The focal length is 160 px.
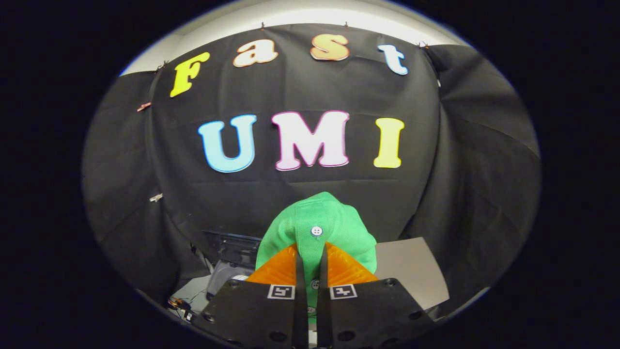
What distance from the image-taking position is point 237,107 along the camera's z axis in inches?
23.78

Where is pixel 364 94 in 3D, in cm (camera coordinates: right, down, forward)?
(24.5, -48.2, 63.4)

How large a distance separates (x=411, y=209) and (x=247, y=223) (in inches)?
41.81

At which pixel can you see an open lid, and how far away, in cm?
(239, 249), 47.1 cm

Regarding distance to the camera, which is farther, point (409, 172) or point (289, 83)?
point (409, 172)

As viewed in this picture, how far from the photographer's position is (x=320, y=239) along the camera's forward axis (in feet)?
0.412

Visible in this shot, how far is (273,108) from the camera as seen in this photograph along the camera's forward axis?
2.076 feet

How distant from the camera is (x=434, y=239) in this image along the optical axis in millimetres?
746

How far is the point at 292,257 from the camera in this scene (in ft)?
0.361

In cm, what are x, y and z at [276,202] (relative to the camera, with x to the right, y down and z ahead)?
(-19.8, 12.8, 82.4)

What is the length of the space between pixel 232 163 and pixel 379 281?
0.801m

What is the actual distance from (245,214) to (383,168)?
2.702 feet

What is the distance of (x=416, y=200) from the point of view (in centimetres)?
88.4

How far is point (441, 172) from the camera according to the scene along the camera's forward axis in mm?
711

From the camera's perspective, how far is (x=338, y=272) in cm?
8.7

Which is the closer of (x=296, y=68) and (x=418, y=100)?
(x=296, y=68)

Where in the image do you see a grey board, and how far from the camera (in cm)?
[411, 271], 29.2 cm

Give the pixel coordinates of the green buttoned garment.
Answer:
[320, 223]

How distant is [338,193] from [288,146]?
14.93 inches
